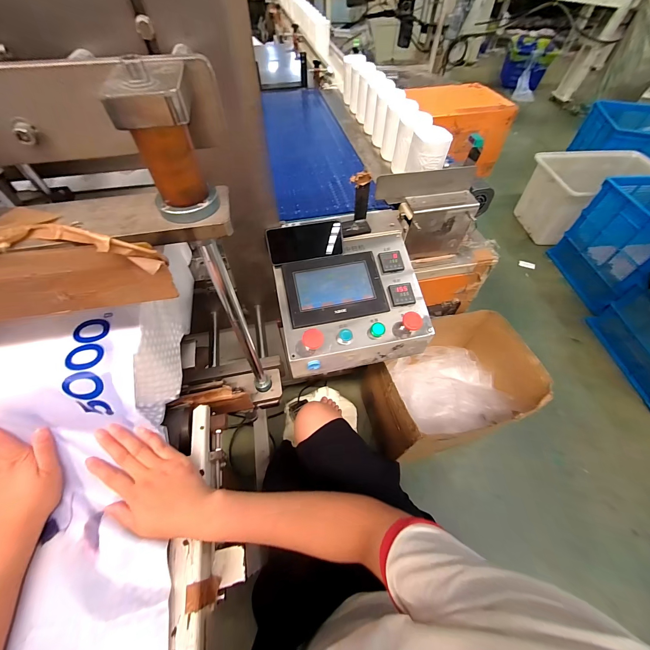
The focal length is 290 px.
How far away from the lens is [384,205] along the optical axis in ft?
2.402

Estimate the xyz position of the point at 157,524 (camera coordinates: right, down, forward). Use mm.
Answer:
(-200, 239, 342)

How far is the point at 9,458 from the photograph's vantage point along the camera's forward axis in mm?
349

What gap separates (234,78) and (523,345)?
105.3 cm

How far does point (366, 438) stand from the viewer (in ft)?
4.157

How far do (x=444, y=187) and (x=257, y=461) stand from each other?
0.901 metres

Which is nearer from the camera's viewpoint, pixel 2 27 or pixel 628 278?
pixel 2 27

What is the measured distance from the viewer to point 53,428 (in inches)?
14.08

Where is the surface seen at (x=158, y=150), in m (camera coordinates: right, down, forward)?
(-0.125, -0.131, 0.214)

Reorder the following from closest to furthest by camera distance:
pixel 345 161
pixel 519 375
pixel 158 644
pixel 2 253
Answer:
pixel 2 253, pixel 158 644, pixel 345 161, pixel 519 375

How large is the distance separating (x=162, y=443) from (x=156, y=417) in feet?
0.131

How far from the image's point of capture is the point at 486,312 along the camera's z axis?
1.069 metres

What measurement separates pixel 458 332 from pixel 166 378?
1.134 m

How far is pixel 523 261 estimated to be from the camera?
191.2 cm

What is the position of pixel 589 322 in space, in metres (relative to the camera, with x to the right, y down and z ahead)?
(1.560, -0.012, 1.688)

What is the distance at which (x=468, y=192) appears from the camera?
73.4 centimetres

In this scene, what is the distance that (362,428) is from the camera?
50.94 inches

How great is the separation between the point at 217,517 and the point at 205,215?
0.343 meters

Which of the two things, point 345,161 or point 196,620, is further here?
point 345,161

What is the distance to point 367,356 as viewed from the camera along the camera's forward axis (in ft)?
2.030

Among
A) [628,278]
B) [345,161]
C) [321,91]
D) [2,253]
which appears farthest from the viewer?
[628,278]

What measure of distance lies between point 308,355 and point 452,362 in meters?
0.854

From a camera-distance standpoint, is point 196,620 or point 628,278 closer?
point 196,620
